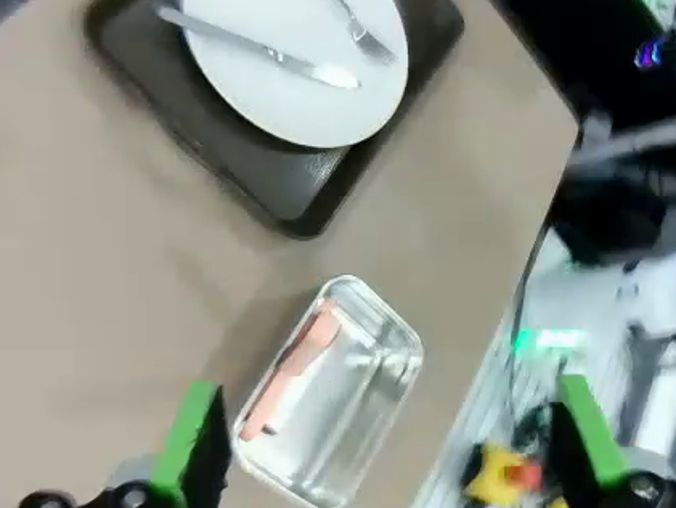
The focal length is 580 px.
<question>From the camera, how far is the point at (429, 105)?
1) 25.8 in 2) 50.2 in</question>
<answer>1)</answer>
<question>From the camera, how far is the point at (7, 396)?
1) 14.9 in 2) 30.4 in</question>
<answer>1)</answer>
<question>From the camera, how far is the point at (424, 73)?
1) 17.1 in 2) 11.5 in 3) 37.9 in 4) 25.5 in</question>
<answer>4)</answer>
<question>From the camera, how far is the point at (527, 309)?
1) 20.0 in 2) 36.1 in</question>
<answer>2)</answer>
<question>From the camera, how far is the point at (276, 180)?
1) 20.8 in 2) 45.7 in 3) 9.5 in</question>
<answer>1)</answer>
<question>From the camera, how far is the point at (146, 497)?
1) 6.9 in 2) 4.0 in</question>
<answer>2)</answer>
